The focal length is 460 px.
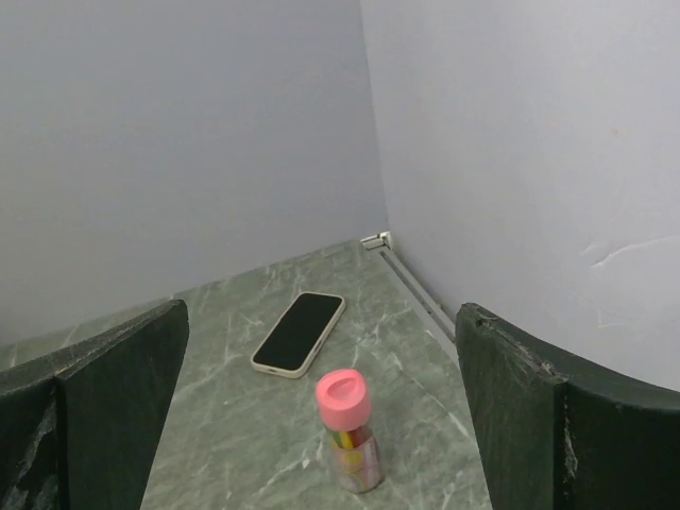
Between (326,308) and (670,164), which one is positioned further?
(326,308)

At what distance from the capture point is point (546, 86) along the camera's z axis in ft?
1.14

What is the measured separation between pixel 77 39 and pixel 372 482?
1.999ft

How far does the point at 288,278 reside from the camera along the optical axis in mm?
739

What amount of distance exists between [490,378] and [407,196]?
59.0 centimetres

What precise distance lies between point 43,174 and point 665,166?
695 mm

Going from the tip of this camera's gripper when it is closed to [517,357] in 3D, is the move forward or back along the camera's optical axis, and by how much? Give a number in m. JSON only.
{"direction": "back", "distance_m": 0.053}

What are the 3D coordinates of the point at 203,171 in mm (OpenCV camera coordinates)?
(-204, -124, 685)

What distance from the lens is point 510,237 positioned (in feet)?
1.50

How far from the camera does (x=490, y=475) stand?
0.377 ft

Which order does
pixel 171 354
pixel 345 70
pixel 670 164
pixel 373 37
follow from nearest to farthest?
pixel 171 354
pixel 670 164
pixel 373 37
pixel 345 70

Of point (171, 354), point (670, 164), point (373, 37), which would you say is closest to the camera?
point (171, 354)

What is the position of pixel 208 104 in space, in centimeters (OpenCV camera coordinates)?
(-18.5, -21.1, 64.5)

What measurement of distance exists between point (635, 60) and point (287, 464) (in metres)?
0.44

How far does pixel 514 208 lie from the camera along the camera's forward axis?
1.428 feet

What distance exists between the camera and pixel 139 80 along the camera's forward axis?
0.60m

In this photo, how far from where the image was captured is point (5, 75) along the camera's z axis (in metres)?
0.56

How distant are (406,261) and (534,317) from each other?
33.7 centimetres

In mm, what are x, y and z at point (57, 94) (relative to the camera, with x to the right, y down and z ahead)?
(-362, -206, 583)

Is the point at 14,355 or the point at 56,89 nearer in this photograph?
the point at 56,89

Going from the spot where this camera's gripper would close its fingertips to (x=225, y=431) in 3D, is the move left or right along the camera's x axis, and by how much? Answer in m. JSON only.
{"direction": "left", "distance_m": 0.120}

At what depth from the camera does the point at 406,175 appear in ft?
2.21

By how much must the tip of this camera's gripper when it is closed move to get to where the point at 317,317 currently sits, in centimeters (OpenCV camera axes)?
(-2.5, 6.7, 48.1)

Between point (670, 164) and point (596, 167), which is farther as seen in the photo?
point (596, 167)

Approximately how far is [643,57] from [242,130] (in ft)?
1.72

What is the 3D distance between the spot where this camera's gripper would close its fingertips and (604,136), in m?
0.27

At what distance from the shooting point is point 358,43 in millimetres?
667
